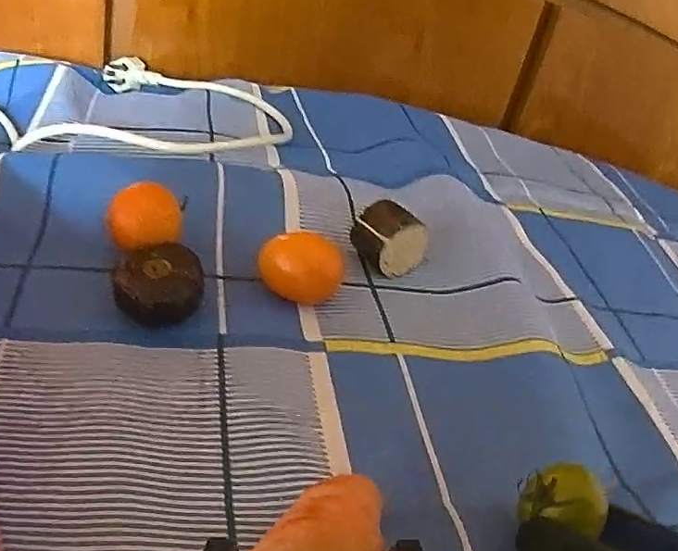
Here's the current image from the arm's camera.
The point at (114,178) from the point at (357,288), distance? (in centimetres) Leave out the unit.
14.6
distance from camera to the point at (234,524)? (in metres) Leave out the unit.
0.166
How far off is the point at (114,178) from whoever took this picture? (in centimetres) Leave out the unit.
29.6
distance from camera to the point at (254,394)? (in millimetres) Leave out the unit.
214
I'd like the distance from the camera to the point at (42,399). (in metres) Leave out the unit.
0.187
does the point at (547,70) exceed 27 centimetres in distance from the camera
yep
